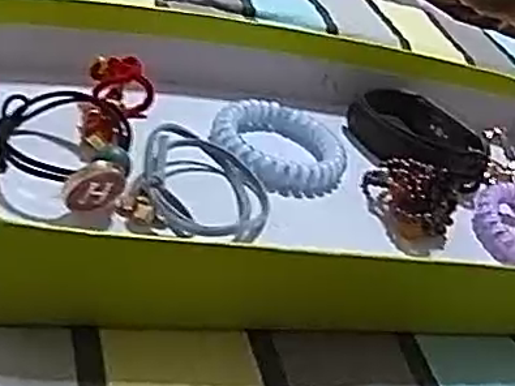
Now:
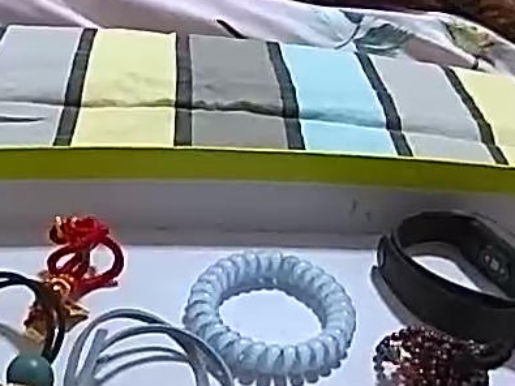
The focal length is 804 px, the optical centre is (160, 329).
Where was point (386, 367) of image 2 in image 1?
[373, 190]
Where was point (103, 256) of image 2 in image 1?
[135, 93]
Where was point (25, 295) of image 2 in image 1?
[82, 111]
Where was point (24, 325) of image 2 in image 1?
[82, 136]
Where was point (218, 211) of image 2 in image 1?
[219, 71]
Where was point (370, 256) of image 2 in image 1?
[341, 118]
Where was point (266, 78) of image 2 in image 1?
out of view
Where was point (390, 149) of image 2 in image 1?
hidden
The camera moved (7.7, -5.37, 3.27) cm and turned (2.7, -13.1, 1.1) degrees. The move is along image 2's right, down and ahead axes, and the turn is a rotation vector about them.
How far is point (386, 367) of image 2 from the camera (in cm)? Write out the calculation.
Same point in image 1: (373, 190)
Lens distortion: too large to triangulate
Depth ≈ 24.5 cm
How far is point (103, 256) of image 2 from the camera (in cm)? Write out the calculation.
Same point in image 1: (135, 93)
Lens distortion: too large to triangulate
Depth ≈ 27.8 cm
